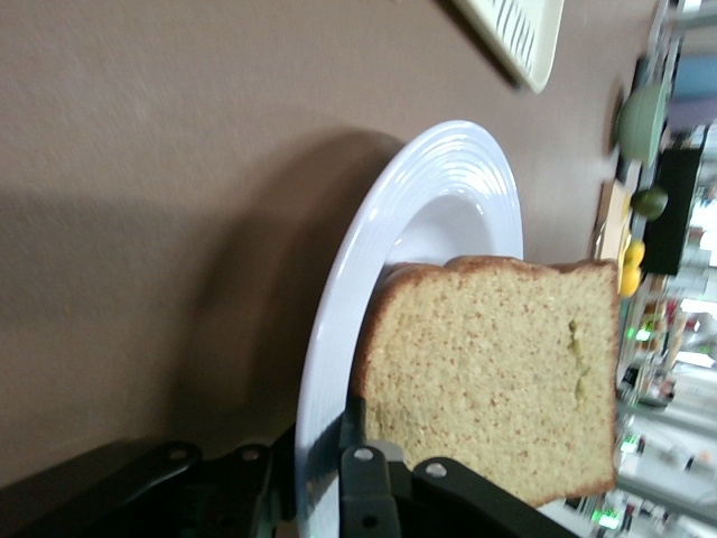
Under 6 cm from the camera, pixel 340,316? No
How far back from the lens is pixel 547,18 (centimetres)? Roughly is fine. 34
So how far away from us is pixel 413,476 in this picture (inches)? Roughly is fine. 4
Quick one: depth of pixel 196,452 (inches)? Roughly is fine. 5
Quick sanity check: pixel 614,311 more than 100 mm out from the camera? Yes
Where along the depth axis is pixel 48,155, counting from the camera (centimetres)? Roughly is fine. 10
